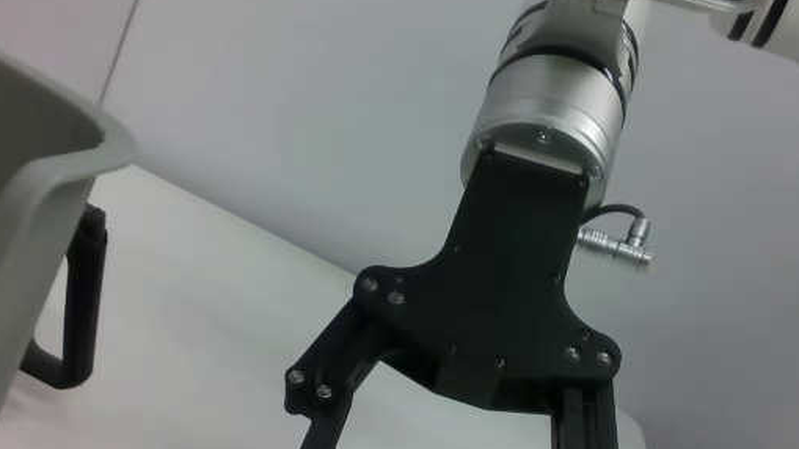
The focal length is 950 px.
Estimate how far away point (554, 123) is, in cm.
33.8
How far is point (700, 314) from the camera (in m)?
0.844
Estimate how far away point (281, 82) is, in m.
0.852
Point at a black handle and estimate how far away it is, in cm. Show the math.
Location: (68, 372)
Opposite edges: (49, 385), (108, 242)
Size in pixels = √((108 - 49)² + (385 - 242)²) = 155 px
Physical size ≈ 7.8 cm
Depth = focal length · physical size / size in pixels = 950 · 7.8 / 155 = 47.8 cm
